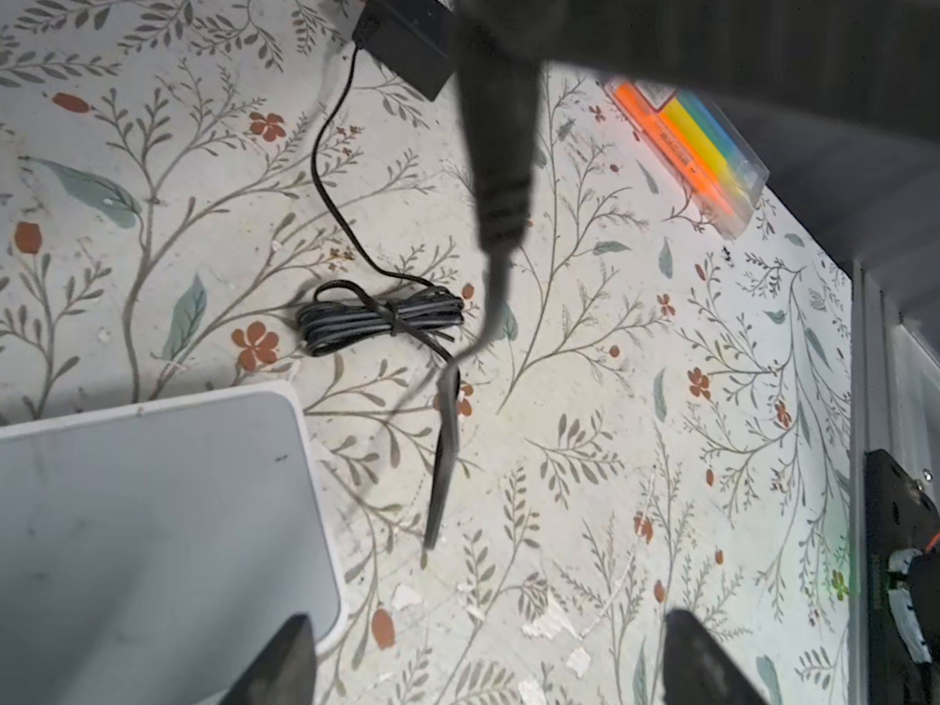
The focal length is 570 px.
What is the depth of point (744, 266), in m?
0.405
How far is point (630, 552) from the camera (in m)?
0.243
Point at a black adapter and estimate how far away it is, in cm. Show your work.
Location: (406, 23)
Edge pixels: (387, 66), (438, 1)
Size in pixels = sqrt((438 - 387)**2 + (66 - 1)**2) = 83 px
True size ~ 4.0 cm
Depth = focal length * true size / size in pixels = 570 * 4.0 / 83 = 27.5 cm
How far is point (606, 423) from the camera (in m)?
0.266
